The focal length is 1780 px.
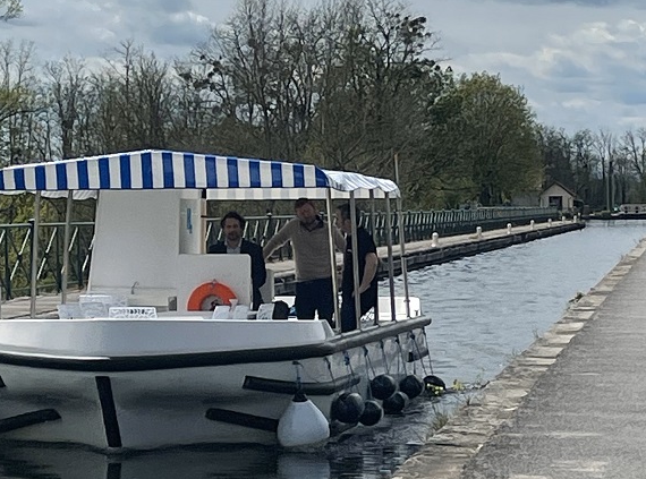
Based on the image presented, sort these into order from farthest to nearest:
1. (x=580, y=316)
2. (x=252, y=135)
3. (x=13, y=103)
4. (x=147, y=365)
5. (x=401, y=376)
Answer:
(x=252, y=135), (x=13, y=103), (x=580, y=316), (x=401, y=376), (x=147, y=365)

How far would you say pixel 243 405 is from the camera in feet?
46.5

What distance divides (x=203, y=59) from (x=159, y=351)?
56650 millimetres

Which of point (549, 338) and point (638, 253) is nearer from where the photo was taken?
point (549, 338)

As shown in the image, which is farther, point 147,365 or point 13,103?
point 13,103

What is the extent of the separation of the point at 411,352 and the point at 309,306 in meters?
2.77

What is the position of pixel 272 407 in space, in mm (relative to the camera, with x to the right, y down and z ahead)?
(-405, 1343, 14264)

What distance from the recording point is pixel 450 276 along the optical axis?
159 feet

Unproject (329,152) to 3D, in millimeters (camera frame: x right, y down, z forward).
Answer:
(225, -3188, 64942)

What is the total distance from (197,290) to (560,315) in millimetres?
17583

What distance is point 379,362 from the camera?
16.8 m

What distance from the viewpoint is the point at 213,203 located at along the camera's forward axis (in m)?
21.7

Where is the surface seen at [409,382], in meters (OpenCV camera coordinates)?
(0.85, 1.40, 17.56)

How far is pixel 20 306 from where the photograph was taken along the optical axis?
24.8 metres

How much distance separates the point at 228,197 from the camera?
16.3 m

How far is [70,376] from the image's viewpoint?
45.1ft

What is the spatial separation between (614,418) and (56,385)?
4.33 meters

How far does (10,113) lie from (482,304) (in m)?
22.8

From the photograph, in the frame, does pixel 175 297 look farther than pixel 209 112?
No

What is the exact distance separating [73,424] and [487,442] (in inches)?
166

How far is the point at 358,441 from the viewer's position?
51.5 ft

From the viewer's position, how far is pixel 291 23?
233ft

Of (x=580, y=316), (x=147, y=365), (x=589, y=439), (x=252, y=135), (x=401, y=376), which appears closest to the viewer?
(x=589, y=439)
